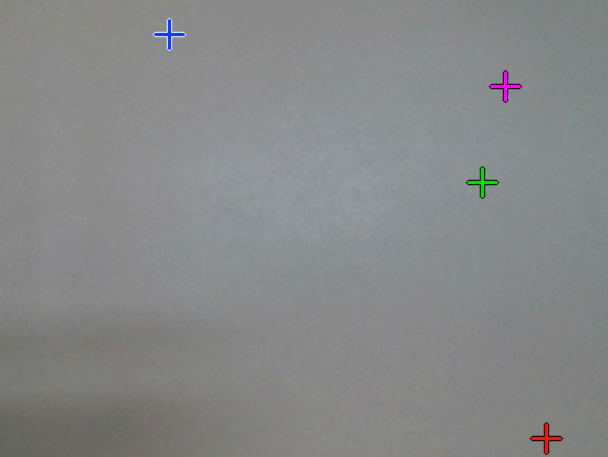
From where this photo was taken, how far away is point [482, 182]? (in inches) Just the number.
24.7
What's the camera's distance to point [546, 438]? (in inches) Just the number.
24.8
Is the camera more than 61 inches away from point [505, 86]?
no
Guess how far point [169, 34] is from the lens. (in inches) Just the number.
23.2
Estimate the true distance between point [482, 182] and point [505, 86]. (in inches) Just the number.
3.3
